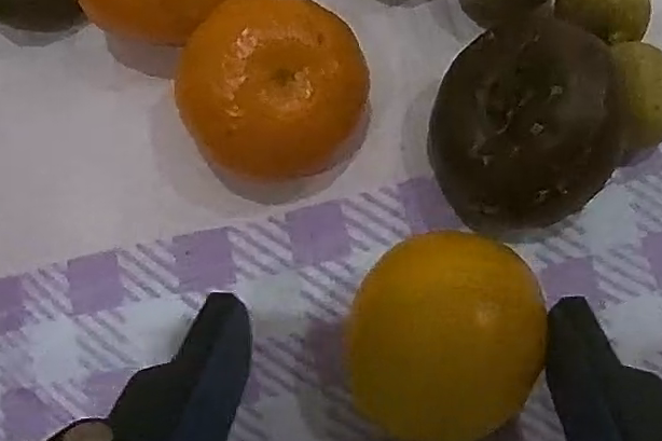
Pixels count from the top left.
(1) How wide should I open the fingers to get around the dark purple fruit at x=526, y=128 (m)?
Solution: approx. 0.038 meters
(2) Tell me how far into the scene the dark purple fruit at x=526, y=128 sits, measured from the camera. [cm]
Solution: approx. 11.9 centimeters
